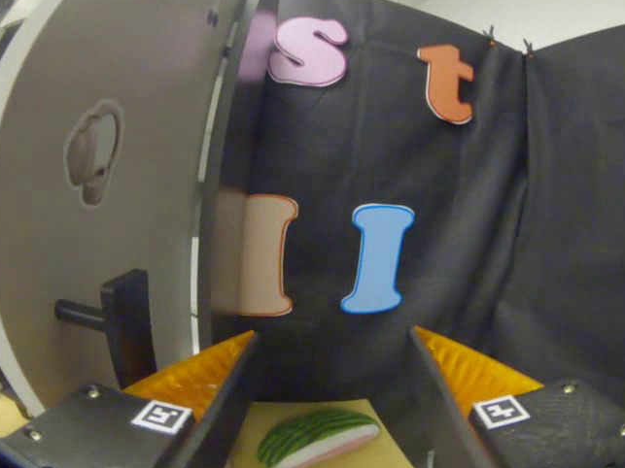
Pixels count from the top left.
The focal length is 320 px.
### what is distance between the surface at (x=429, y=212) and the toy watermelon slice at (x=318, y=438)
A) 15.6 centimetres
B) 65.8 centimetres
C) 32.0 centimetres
B

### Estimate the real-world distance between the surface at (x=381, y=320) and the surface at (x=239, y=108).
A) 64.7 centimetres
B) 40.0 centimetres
A

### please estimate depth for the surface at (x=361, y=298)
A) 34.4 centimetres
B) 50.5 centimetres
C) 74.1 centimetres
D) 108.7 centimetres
C

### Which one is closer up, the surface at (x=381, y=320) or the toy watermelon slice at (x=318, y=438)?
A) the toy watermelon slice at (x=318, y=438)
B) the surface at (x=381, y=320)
A

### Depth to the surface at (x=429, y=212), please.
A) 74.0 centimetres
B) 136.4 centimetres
A

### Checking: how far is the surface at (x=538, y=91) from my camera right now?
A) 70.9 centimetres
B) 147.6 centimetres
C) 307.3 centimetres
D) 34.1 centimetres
A

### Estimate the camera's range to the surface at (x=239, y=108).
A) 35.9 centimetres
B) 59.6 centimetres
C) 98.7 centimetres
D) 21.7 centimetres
A

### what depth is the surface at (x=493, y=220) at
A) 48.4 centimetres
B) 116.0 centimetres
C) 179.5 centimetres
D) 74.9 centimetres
D

